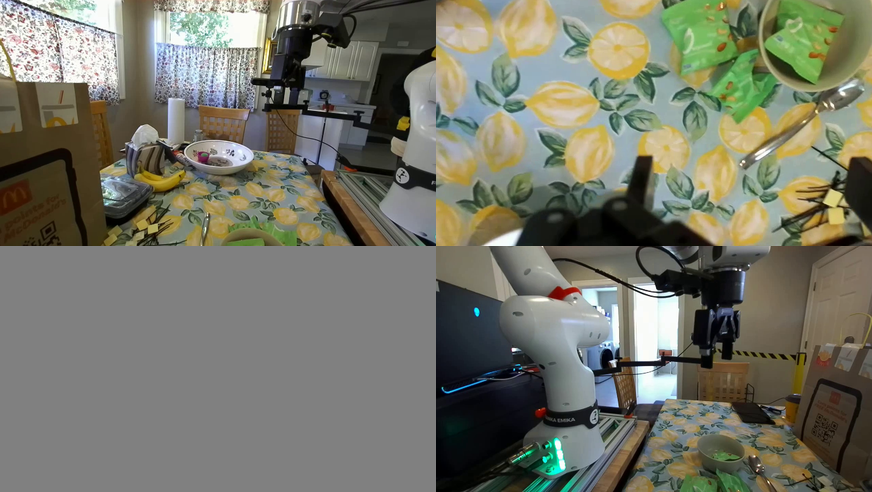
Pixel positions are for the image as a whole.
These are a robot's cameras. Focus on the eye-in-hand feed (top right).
If I'm looking through this camera, how far away is the grey bowl at pixel (x=856, y=46)? A rough figure will do. Spell it out.
Answer: Forty-five centimetres
Along the viewing direction, how far away is the surface at (x=792, y=165)? A rough figure will do. Spell it out.
Answer: Fifty-four centimetres
is the surface at (x=647, y=55) further away than 80 centimetres from cam
True or false?
Answer: False
Measure the surface at (x=622, y=19) to the grey bowl at pixel (x=856, y=46), straight line. A rough figure will do. Spell it out.
Answer: Thirty-one centimetres
Distance between the surface at (x=783, y=62) and the surface at (x=647, y=55) please
A rough figure will do. Spell it out.
Answer: Eighteen centimetres
